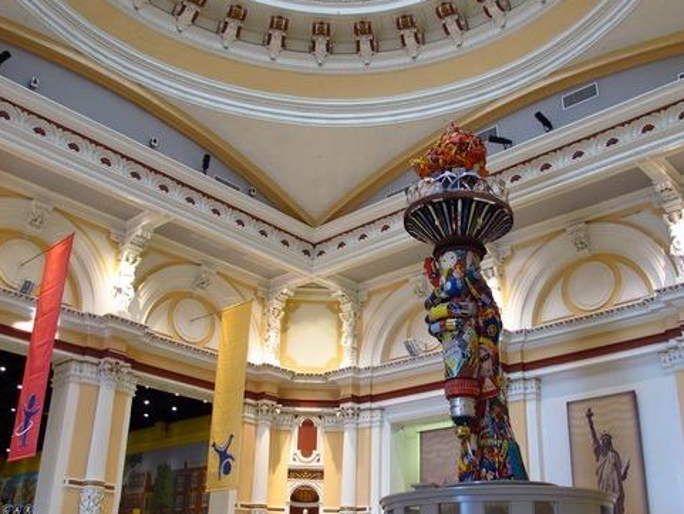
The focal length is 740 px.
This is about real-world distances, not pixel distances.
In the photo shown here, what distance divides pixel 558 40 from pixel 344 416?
10.7 metres

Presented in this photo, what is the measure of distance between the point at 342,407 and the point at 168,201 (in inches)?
274

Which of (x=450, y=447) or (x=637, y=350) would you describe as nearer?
(x=637, y=350)

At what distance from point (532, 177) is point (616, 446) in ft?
19.4

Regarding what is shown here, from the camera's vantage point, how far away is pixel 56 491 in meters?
14.6

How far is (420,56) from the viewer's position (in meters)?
19.8

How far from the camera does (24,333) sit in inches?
596

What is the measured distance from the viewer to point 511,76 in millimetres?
18543

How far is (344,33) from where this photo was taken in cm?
2014

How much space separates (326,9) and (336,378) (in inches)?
379

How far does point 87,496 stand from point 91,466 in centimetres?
60

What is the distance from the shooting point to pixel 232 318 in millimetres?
17064

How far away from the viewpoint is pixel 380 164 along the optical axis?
68.2ft

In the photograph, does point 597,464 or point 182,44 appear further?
point 182,44

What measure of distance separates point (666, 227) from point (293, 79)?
10.3 m

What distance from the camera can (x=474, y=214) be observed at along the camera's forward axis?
1133 cm

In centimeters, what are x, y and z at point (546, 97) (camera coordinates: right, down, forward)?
(505, -393, 1824)

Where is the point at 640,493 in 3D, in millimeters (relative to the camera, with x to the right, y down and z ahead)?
(5794, 4581, 14074)

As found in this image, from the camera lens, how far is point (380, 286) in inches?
802

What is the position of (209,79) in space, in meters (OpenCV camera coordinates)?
(-3.43, -4.62, 19.62)
